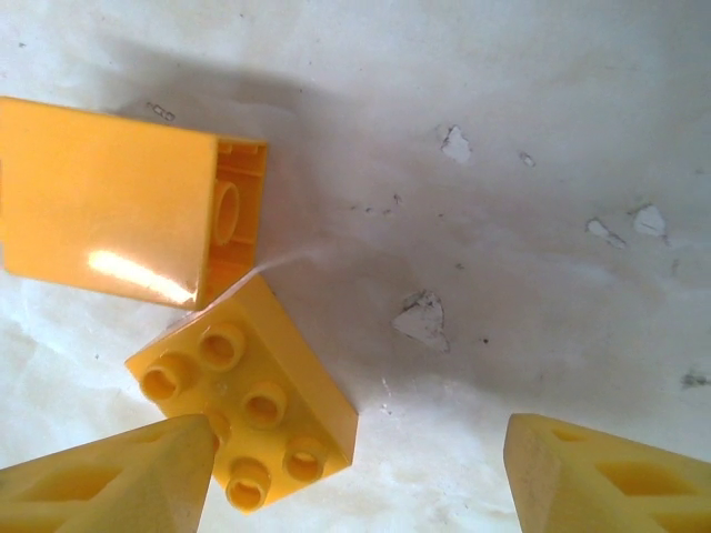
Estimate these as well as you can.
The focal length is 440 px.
1. The orange brick at pixel (x=250, y=411), left or right of the fingertips, and how much?
I'd say 24 mm to the left.
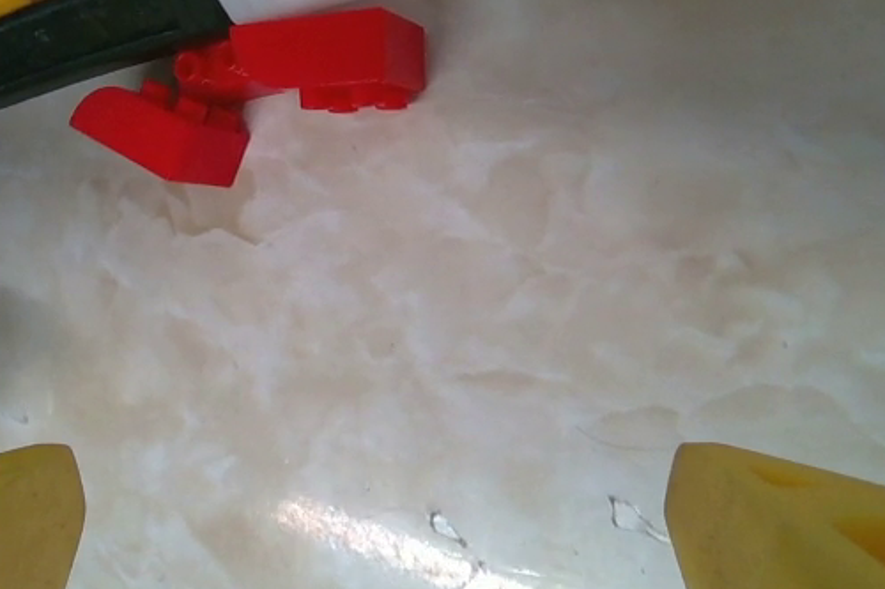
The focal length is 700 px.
2. The red legos at pixel (x=335, y=59), left or right of the fingertips, and how much?
I'd say 9 mm to the left.
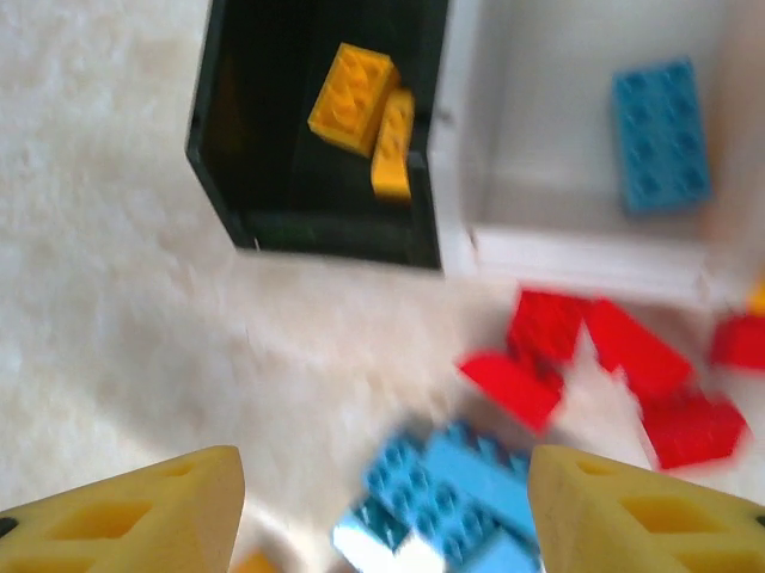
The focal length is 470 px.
3. The white bin at pixel (x=574, y=245), left or right of the fingertips, and how much?
I'd say 78 mm to the right.
